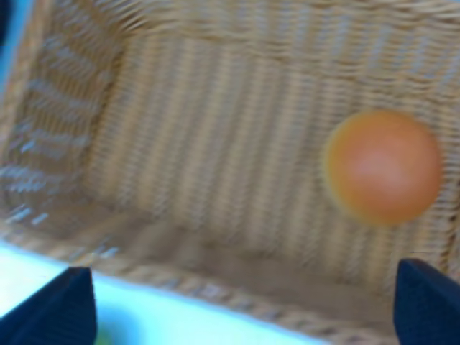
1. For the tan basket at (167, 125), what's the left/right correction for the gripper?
Probably 4.8 cm left.
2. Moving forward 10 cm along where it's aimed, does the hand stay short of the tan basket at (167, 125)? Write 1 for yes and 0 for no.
1
